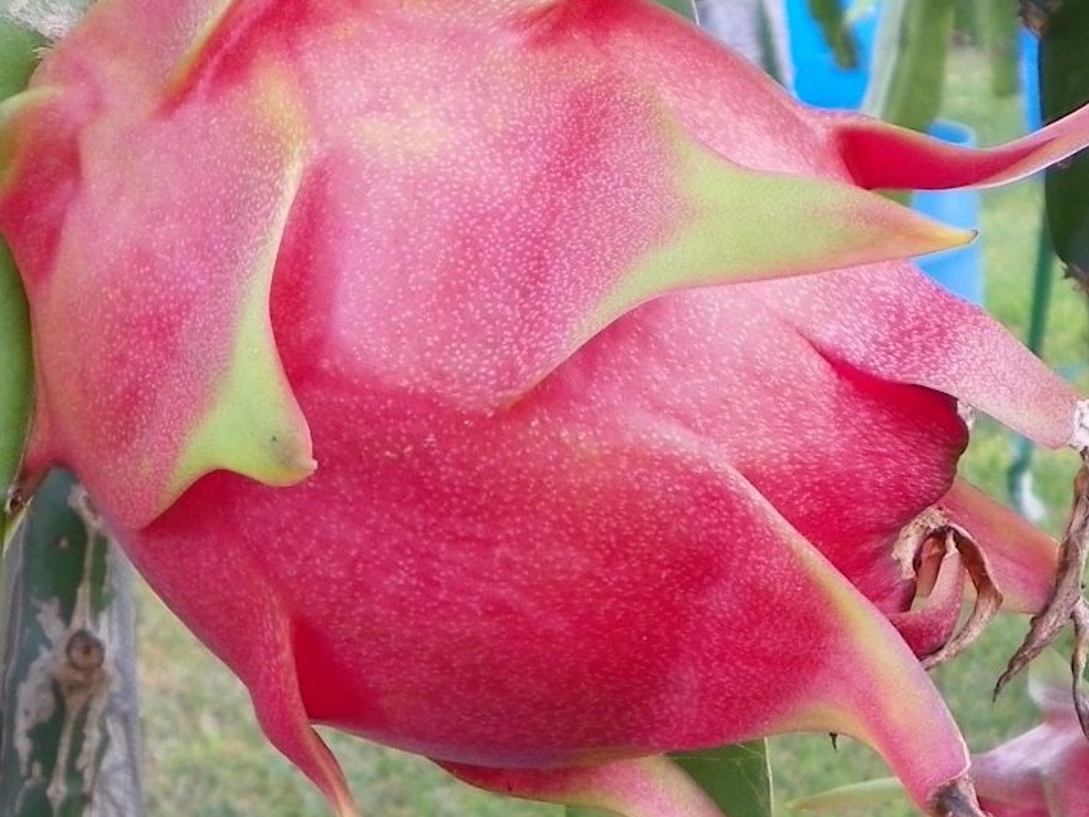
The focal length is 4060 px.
The camera is separated from the ripe dragon fruit located at (x=520, y=366) by 0.422 m.
